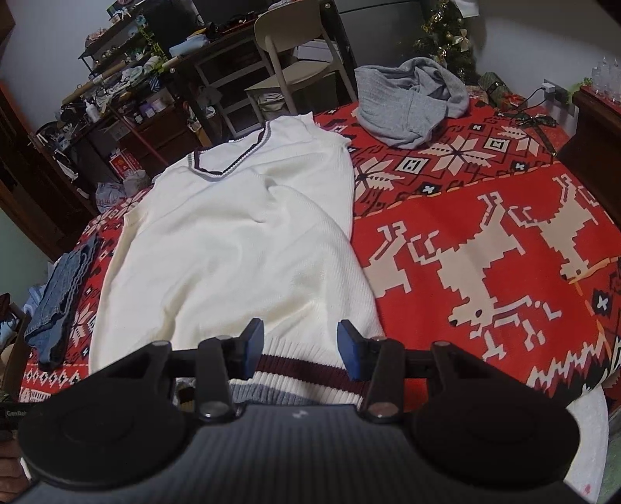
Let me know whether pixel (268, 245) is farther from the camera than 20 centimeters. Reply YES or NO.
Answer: YES
